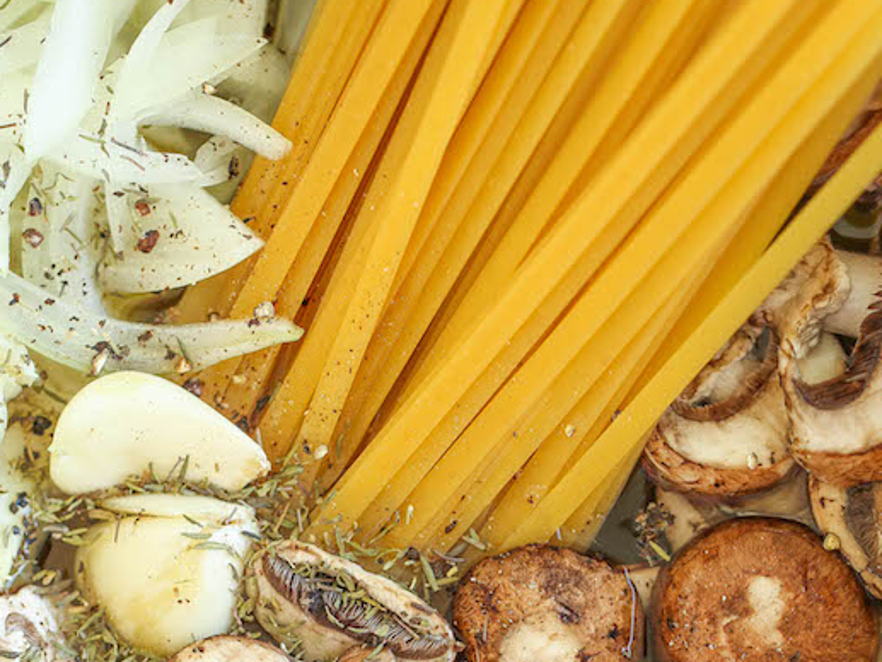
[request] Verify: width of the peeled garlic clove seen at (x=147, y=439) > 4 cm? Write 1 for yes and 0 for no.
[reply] 0
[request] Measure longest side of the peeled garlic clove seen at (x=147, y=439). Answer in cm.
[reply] 3.3 cm
